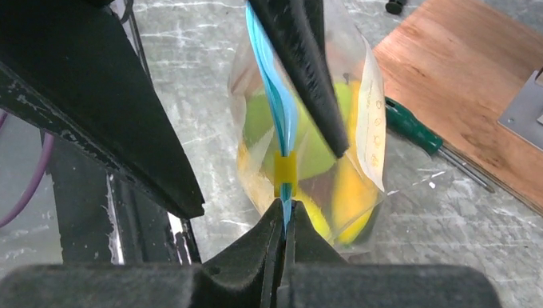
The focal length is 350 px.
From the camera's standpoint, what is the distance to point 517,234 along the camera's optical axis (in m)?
0.330

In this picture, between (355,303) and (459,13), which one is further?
(459,13)

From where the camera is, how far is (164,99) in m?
0.439

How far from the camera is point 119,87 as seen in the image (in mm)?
105

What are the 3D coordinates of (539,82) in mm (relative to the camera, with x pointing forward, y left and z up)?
(339, -281, 76)

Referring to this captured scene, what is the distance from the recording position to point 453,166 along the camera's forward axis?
14.54 inches

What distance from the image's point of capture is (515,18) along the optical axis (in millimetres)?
460

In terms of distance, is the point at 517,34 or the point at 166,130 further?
the point at 517,34

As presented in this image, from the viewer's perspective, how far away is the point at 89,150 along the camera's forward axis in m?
0.093

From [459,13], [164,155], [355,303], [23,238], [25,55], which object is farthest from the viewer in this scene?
[459,13]

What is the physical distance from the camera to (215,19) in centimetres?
49.5

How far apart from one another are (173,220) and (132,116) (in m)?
0.281

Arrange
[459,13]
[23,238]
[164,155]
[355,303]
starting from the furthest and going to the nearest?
[459,13], [23,238], [164,155], [355,303]

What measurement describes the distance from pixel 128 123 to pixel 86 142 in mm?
13

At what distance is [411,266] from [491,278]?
0.362 metres

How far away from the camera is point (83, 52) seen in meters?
0.097

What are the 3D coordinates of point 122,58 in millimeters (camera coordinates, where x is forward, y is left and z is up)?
(113, 46, 30)

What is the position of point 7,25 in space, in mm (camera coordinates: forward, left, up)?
(79, 56, 27)

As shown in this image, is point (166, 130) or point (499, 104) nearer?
point (166, 130)

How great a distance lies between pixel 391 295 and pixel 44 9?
0.337 ft

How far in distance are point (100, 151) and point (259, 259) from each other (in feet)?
0.161

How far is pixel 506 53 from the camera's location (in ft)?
1.370

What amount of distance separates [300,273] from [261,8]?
2.22 inches
